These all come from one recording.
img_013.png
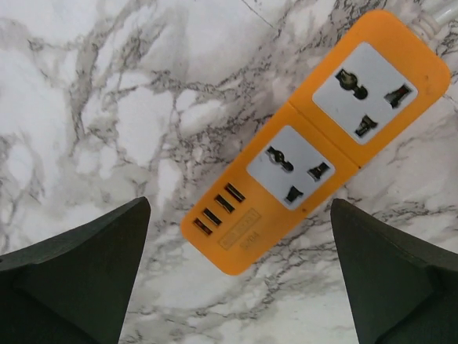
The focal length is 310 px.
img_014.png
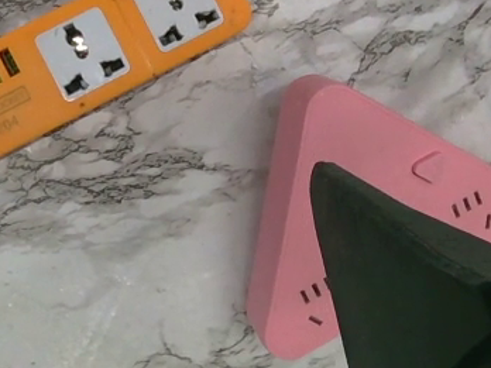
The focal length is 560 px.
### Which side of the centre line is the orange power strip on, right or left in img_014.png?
left

